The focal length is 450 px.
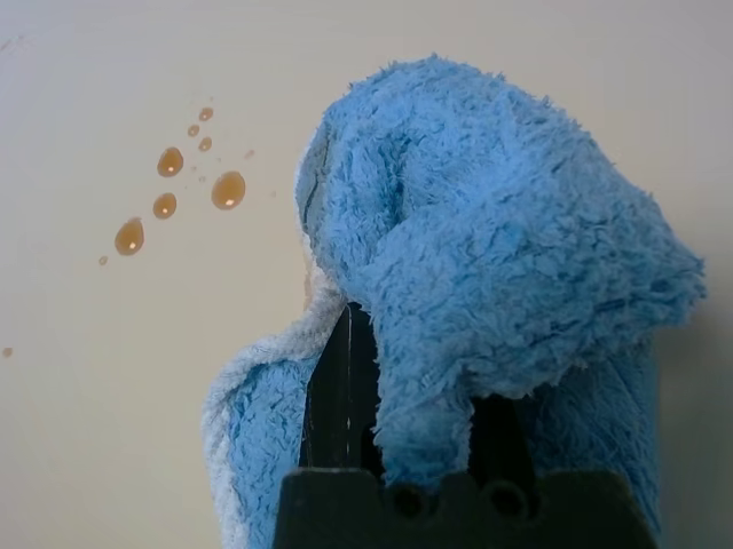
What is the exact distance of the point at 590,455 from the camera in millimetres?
92

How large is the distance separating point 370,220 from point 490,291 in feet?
0.107

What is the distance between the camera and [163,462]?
0.157 metres

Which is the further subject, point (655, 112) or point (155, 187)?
point (155, 187)

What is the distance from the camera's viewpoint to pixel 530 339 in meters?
0.076

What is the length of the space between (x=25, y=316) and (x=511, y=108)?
212 millimetres

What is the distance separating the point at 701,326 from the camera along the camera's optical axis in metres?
0.120

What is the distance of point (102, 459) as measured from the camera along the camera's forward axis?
0.538 feet

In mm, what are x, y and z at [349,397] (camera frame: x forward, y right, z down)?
(85, -2, 23)

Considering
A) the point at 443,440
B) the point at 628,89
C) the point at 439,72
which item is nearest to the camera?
the point at 443,440

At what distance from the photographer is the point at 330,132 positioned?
4.42 inches

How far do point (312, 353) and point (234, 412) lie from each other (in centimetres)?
2.3

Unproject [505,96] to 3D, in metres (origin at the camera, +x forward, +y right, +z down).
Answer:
(0.093, 0.030, -0.037)

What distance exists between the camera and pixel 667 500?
0.113 metres

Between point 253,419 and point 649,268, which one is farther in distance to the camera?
point 253,419

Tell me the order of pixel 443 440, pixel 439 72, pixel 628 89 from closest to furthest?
pixel 443 440, pixel 439 72, pixel 628 89

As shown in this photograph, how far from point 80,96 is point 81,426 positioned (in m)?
0.162

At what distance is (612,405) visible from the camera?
9.5 centimetres

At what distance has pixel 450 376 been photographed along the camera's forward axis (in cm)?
7.6

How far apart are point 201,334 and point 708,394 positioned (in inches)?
6.20

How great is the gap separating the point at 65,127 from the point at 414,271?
0.727ft

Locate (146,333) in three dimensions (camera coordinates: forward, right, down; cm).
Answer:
(17.4, -8.3, 2.3)

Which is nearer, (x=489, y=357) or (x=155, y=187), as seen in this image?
(x=489, y=357)
